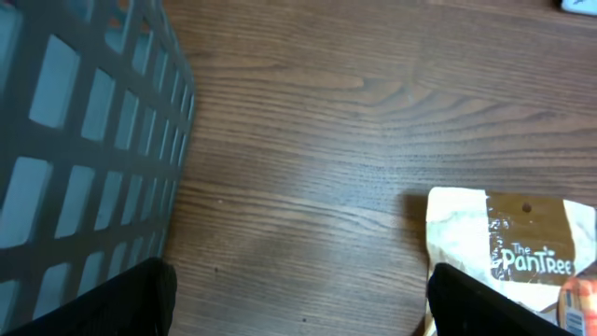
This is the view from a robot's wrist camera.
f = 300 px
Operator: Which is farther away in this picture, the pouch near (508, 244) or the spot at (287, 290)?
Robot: the spot at (287, 290)
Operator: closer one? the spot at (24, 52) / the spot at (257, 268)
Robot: the spot at (24, 52)
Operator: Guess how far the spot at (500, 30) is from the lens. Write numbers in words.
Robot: thirty centimetres
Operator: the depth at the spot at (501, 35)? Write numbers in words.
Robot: thirty centimetres
